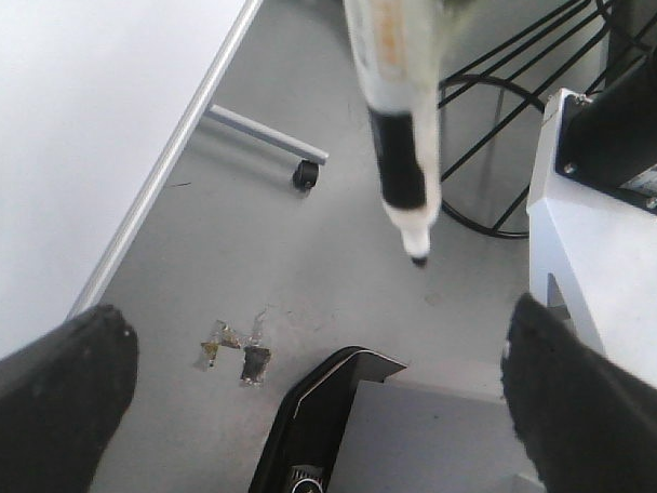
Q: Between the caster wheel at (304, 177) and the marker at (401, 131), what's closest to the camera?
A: marker
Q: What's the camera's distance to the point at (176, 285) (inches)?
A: 40.9
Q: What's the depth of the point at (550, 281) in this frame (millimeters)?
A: 448
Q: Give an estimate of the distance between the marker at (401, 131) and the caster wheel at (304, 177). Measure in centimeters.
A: 104.7
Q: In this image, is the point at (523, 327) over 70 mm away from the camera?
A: Yes
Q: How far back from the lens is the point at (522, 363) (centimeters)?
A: 9.6
